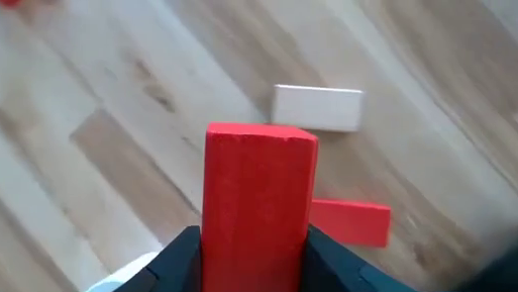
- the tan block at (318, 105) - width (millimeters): 31
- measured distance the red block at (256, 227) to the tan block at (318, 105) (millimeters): 179
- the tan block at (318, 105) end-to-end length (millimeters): 64
